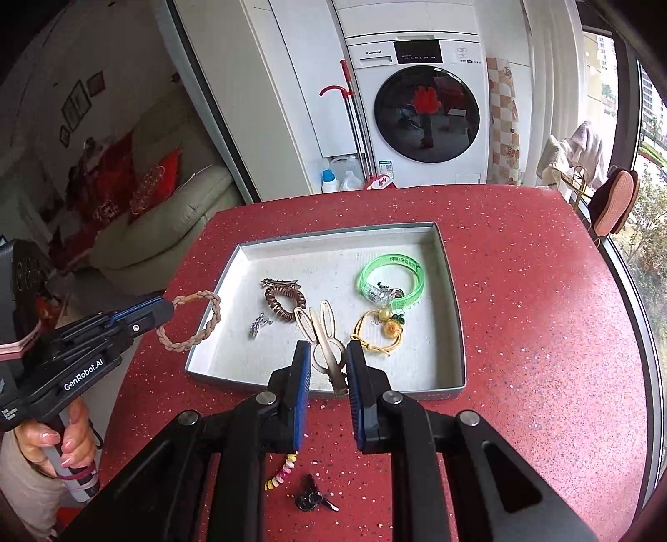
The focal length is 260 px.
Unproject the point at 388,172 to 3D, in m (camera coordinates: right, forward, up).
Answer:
(0.314, 1.197, 0.572)

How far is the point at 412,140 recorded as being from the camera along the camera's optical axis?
1021mm

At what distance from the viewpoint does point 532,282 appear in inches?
9.61

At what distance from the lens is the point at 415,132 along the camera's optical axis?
38.73 inches

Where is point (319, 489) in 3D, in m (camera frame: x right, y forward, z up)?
(-0.006, 0.178, -0.185)

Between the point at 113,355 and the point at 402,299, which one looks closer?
the point at 113,355

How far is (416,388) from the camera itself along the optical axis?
8.49 inches

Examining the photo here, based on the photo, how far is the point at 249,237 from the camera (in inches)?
17.85

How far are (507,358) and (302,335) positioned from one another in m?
0.226

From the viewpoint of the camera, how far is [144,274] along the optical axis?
107.5 centimetres

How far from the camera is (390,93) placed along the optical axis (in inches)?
33.87

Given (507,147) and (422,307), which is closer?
(422,307)

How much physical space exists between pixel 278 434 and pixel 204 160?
1454mm

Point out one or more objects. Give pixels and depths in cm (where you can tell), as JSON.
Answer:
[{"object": "brown coil tie", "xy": [283, 302]}, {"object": "green bangle", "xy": [392, 279]}, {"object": "pink-yellow bead bracelet", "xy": [281, 473]}, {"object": "tray", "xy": [454, 333], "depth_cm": 22.0}, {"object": "silver rabbit-ear hair clip", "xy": [323, 337], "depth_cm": 13.4}, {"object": "red table", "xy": [542, 333], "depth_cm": 20.3}]

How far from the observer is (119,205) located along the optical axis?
1371mm

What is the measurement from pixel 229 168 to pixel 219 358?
1.039m

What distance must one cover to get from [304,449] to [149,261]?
1210 millimetres

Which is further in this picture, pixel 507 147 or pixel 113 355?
pixel 507 147
